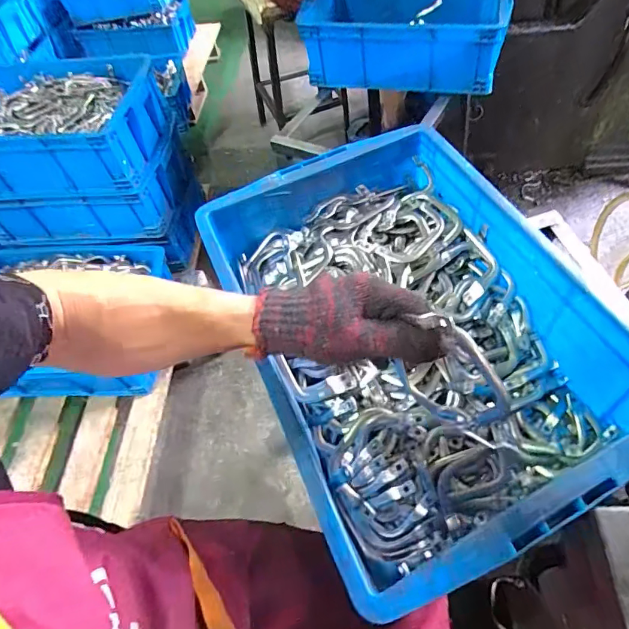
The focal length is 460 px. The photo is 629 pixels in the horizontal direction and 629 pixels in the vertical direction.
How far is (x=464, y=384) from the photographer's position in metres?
0.52

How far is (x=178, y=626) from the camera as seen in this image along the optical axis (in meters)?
0.41

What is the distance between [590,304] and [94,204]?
116.4 cm

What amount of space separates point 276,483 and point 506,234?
881mm

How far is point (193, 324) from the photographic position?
0.38m

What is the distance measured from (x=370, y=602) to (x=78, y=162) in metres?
1.09

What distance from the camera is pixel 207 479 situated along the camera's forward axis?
3.988 feet

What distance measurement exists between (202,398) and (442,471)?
3.109 ft

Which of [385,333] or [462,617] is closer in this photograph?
[385,333]

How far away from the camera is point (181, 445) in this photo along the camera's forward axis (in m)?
1.27

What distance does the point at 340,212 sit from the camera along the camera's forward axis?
0.64m

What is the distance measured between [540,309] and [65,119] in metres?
1.11

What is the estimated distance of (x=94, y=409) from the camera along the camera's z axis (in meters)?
1.22

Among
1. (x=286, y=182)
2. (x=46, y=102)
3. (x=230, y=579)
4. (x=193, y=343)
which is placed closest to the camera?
(x=193, y=343)

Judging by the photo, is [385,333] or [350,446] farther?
[350,446]

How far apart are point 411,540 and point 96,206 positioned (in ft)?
3.61

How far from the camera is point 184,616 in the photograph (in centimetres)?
42.4

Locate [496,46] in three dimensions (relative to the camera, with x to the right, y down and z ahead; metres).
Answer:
(0.405, -0.595, 0.940)

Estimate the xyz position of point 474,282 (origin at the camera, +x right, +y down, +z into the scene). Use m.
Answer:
(0.206, -0.042, 0.568)

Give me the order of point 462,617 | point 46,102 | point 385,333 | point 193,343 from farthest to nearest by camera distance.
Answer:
point 46,102, point 462,617, point 193,343, point 385,333

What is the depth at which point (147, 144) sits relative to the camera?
1161 millimetres

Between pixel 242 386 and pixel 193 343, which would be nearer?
pixel 193 343

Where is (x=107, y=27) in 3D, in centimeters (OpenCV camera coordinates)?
(-103.8, -145.2, 229.8)
